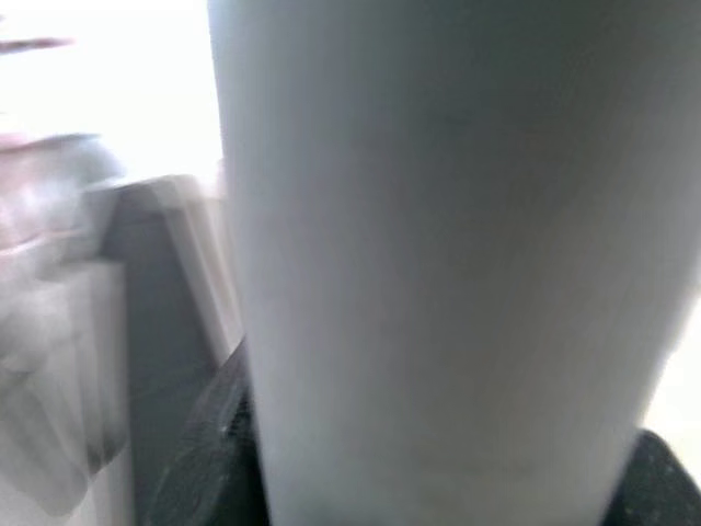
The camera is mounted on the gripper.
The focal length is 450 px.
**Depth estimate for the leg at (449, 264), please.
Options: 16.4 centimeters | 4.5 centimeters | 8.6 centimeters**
4.5 centimeters

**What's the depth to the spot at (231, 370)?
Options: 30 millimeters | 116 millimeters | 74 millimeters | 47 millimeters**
74 millimeters

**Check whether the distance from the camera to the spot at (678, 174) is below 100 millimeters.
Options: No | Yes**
Yes

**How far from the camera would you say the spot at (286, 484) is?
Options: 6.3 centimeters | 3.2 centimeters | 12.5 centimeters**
6.3 centimeters

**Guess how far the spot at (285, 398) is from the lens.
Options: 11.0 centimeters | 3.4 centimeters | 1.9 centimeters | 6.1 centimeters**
6.1 centimeters

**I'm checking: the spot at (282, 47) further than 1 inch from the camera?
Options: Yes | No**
Yes

